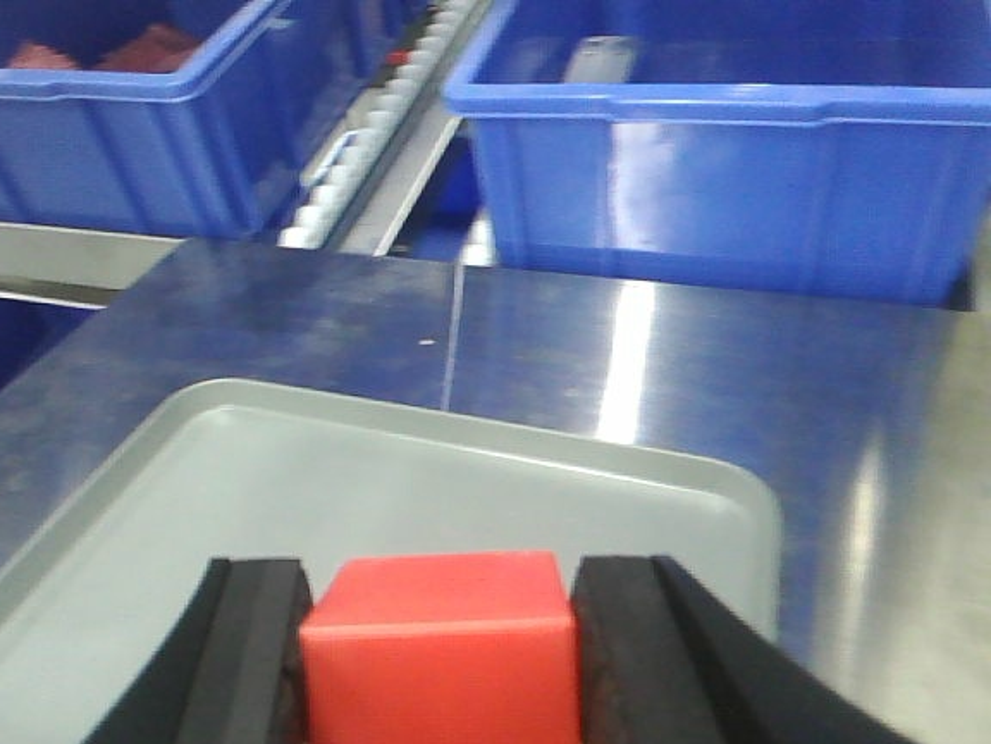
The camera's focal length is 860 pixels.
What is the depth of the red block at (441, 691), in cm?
10.3
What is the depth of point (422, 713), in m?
0.102
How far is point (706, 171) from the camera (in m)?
0.539
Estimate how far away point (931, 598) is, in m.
0.369
